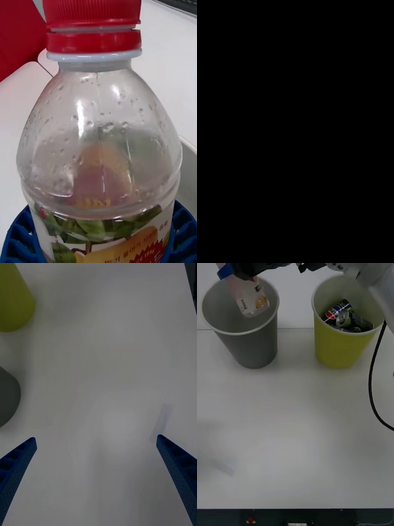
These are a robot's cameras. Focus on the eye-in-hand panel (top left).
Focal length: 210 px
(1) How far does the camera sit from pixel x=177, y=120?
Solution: 48.4cm
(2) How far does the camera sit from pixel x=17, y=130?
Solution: 58.2cm
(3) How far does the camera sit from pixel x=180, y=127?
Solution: 47.6cm
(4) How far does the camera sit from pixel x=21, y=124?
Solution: 58.9cm
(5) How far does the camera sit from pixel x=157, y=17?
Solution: 65.6cm
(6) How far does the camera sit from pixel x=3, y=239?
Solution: 45.4cm
